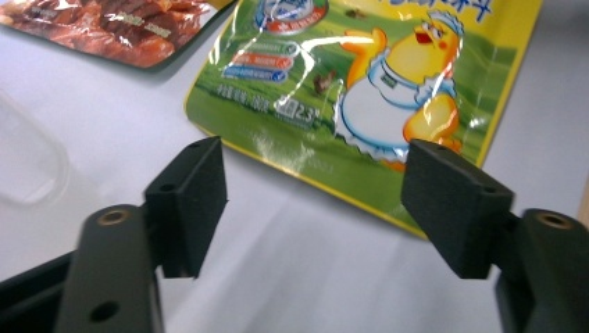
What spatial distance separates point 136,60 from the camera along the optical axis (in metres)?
0.193

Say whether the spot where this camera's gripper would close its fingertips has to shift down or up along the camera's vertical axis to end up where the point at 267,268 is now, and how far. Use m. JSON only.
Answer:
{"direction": "down", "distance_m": 0.042}

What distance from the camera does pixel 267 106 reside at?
152mm

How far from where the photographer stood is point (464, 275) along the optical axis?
3.10 inches

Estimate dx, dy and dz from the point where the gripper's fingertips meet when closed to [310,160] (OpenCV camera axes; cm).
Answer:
(-0.2, -0.5, 3.3)

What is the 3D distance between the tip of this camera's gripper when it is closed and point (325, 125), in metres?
0.039

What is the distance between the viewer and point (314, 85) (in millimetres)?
152

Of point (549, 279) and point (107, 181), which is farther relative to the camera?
point (107, 181)

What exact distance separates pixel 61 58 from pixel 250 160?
16.2 centimetres

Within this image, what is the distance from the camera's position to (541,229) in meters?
0.064

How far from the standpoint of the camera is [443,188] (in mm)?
84

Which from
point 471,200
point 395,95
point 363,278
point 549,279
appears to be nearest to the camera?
point 549,279

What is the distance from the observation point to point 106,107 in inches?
7.17

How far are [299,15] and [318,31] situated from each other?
1.5 cm

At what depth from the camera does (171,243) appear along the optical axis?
0.076 m

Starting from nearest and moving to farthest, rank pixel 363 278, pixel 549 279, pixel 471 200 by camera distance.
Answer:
1. pixel 549 279
2. pixel 471 200
3. pixel 363 278

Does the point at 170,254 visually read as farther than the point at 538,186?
No

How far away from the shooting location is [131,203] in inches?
5.80

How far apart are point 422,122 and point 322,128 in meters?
0.048

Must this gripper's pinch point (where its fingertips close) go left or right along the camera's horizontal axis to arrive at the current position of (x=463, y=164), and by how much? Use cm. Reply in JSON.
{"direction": "right", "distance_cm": 3.7}

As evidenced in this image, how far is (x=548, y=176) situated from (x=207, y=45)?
22.1 cm

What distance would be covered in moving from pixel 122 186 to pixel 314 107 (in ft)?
0.344

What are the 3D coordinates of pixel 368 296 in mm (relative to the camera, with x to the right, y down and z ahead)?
(30, 53, 123)

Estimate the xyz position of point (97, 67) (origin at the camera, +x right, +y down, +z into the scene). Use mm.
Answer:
(-133, -67, 202)

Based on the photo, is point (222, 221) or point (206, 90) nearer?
point (222, 221)

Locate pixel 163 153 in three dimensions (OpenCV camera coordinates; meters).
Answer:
(-0.071, -0.007, 0.163)

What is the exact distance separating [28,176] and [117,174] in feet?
0.152
